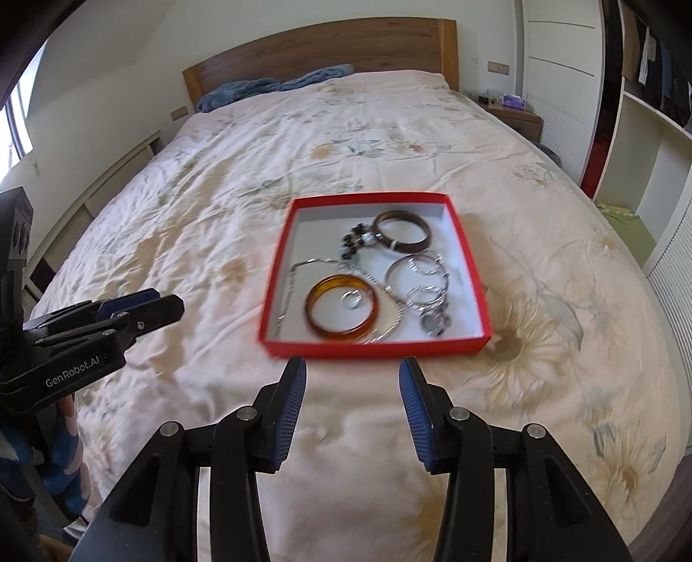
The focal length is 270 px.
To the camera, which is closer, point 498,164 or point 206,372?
point 206,372

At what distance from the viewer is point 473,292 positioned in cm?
24.5

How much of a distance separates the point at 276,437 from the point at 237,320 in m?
0.243

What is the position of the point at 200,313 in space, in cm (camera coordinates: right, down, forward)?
(-19.2, 2.3, 29.9)

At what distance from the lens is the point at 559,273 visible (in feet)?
0.807

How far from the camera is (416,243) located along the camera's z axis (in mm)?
304

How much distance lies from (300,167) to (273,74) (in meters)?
1.425

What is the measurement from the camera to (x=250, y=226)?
38.2 cm

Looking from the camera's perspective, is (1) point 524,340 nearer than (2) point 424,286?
Yes

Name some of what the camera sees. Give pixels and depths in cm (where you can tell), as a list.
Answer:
- amber bangle [342,306]
- dark bead bracelet [357,241]
- dark brown bangle [402,231]
- nightstand [514,115]: 111.5 cm
- wooden headboard [320,43]
- shallow red box [376,348]: 21.6 cm

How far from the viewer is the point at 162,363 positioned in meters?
0.255

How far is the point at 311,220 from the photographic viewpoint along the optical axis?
36.2cm

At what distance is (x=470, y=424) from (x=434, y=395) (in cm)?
2.0

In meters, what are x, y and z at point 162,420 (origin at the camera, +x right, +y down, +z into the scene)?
(-0.200, 0.133, 0.206)

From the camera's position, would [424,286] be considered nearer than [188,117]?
Yes

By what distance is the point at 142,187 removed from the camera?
72.9 cm

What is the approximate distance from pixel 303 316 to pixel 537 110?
1936 mm

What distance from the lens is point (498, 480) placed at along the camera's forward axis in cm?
14.9
